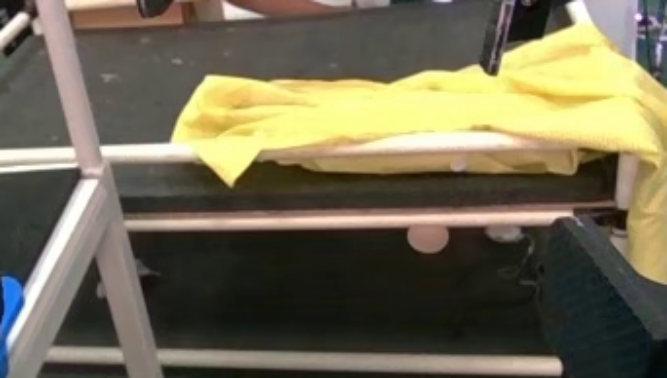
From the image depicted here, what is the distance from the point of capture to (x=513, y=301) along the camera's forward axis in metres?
1.464

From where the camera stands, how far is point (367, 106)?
3.979 ft

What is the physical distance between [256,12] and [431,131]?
75.9cm

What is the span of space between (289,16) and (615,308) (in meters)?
1.615

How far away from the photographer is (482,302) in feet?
4.792

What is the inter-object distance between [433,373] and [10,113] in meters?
0.830

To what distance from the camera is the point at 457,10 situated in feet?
5.224

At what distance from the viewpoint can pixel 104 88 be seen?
1.496m

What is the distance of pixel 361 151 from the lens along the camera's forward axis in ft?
3.734

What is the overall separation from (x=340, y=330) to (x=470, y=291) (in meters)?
0.239

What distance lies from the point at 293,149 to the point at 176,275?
21.41 inches

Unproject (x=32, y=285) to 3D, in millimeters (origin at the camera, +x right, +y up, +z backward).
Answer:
(-237, -76, -639)

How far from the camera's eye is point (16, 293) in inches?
20.93

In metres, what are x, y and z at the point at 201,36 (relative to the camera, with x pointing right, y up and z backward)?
(-0.267, 0.306, -1.683)

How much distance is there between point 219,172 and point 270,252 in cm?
53.0

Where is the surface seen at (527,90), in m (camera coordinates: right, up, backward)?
(0.258, 0.134, -1.207)

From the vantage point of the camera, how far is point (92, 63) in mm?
1602

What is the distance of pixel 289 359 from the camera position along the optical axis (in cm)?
135.2
